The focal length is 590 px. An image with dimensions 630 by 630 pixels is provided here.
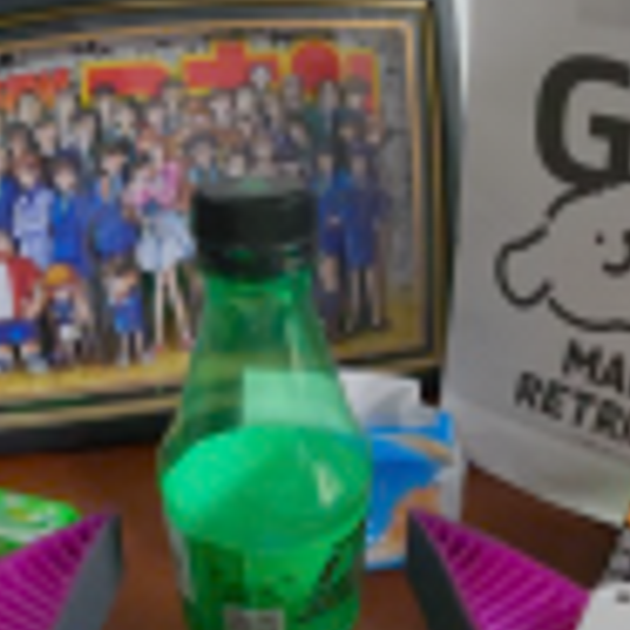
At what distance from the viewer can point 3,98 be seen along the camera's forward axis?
0.37 meters

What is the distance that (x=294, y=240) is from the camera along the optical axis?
0.449 ft

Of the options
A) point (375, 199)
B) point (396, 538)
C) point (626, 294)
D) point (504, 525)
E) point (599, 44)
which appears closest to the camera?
point (599, 44)

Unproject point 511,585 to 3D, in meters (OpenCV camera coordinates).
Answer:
(0.043, 0.057, 0.111)

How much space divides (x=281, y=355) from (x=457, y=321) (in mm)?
277

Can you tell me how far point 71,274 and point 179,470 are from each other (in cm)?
30.2

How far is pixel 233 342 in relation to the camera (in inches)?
5.66

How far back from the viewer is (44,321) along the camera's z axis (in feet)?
1.35

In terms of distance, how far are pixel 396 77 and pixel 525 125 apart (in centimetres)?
16.1

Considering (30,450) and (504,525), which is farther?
(30,450)

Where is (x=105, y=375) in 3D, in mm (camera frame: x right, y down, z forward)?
(-161, 48, 435)

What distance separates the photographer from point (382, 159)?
46.8cm

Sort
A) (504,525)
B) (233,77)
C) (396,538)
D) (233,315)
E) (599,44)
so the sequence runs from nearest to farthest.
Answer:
(233,315) < (599,44) < (396,538) < (504,525) < (233,77)

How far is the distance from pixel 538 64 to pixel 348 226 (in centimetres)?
20.8

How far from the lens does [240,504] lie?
14.6 cm

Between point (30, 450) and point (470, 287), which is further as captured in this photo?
point (30, 450)

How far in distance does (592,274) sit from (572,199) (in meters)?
0.04

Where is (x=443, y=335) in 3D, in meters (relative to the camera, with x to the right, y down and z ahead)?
(0.110, 0.017, 0.498)

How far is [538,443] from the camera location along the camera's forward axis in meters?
0.38

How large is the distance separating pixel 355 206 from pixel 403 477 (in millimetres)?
229

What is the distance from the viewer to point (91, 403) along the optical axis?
42.9 centimetres

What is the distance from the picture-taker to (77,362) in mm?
426

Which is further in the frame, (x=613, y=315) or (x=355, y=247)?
(x=355, y=247)
